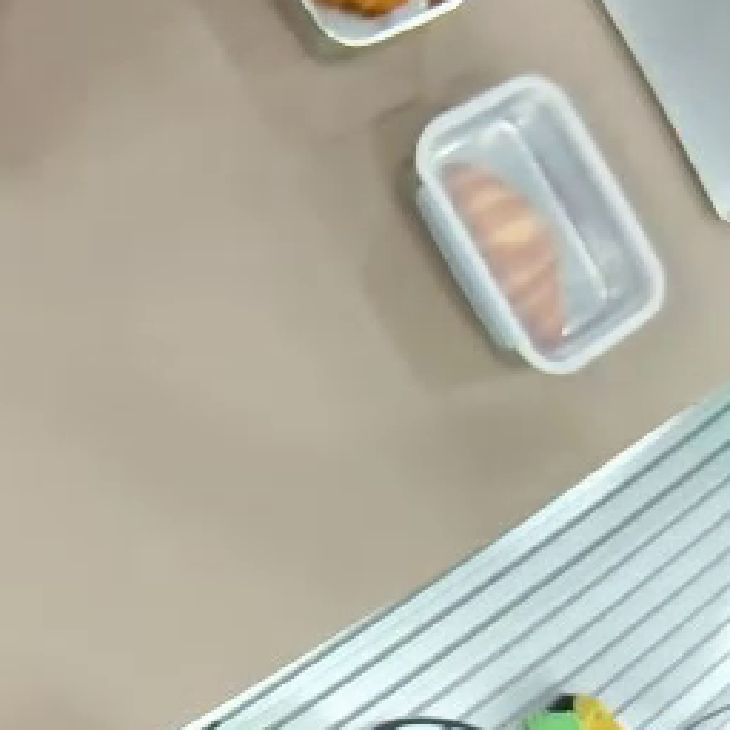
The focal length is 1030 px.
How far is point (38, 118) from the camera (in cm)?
65.2
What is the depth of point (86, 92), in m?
0.659
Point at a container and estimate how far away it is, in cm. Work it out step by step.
Position in the image: (611, 235)
Endpoints: (463, 104), (606, 351)
Span in pixels = √((606 − 463)² + (351 − 104)²) = 285 px
Physical span ≈ 19.5 cm
Depth = focal length × physical span / span in pixels = 1030 × 19.5 / 285 = 70.5 cm
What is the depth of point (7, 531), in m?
0.648
